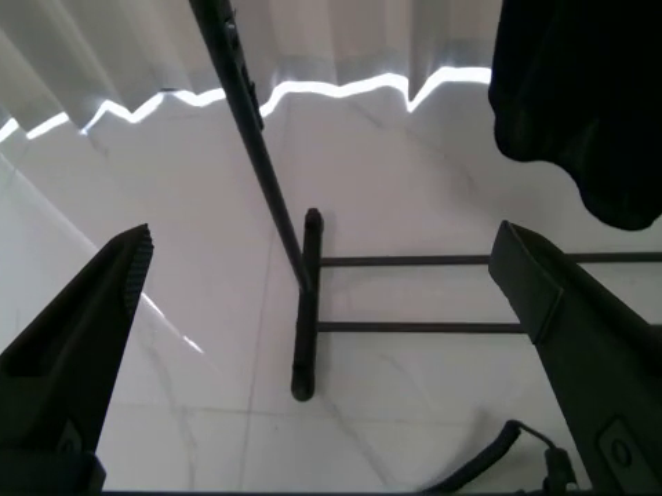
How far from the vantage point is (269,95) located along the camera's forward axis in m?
1.159

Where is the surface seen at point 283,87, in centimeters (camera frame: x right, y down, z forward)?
(-12.6, -42.1, 116.9)

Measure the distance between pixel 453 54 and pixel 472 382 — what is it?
30.33 inches

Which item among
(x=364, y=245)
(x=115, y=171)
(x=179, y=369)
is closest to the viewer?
(x=179, y=369)

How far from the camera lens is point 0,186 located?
112.4 cm

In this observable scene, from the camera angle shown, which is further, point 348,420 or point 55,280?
point 55,280

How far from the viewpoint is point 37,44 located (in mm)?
1000

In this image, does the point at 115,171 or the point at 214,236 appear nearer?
the point at 214,236

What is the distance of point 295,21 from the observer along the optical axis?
3.369ft

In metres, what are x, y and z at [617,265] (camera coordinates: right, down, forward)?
(0.521, 0.032, 0.872)

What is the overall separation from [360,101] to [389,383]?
70.4 cm

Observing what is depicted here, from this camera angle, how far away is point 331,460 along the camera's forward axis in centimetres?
74.3

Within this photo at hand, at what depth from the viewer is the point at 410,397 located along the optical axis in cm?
78.6

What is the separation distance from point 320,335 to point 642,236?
631 millimetres

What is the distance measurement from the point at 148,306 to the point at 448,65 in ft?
2.983

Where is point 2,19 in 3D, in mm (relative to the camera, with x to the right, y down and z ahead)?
(-735, -513, 928)

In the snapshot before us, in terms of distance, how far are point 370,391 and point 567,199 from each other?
0.563 metres

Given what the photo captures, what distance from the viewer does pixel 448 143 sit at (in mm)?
1059

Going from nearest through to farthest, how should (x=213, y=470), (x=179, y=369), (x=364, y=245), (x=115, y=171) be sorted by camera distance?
1. (x=213, y=470)
2. (x=179, y=369)
3. (x=364, y=245)
4. (x=115, y=171)

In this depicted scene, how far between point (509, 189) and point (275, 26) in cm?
64.1

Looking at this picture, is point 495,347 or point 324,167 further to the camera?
point 324,167

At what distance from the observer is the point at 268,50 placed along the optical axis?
1.072m

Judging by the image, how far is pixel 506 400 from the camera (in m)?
0.771
